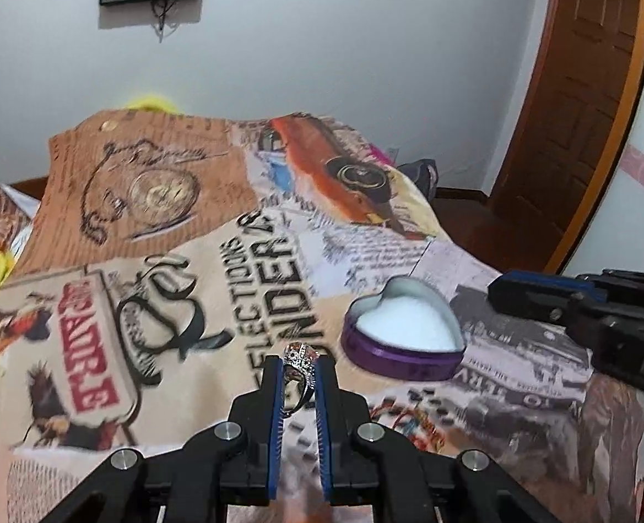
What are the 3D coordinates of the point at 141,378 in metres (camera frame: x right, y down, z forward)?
(-0.139, 0.089, 0.223)

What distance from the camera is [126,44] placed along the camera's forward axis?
3.100 feet

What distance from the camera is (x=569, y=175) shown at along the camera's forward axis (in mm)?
1468

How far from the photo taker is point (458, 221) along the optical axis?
6.222 feet

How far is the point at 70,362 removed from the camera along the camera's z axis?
0.666 ft

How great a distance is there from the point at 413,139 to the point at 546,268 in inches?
39.09

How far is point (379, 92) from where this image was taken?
1490mm

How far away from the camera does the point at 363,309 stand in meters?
0.27

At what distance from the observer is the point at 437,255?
39.8 centimetres

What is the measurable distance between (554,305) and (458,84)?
187.9cm

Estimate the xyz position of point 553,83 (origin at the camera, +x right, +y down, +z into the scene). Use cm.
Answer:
(135.2, -104.4, 141.9)

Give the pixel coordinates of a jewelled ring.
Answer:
(299, 374)

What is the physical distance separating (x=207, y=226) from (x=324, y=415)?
0.44 m

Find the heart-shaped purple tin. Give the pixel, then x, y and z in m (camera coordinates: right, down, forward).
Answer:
(402, 337), at (0.064, 0.059, 0.256)

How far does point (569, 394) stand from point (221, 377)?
286mm

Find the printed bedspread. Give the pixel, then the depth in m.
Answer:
[168, 323], 0.271 m

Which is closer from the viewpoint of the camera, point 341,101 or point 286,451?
point 286,451

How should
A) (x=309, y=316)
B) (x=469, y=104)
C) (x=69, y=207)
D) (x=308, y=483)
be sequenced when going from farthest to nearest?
(x=469, y=104) > (x=69, y=207) > (x=309, y=316) > (x=308, y=483)

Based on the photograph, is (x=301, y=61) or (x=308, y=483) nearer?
(x=308, y=483)

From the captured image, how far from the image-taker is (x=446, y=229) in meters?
1.78
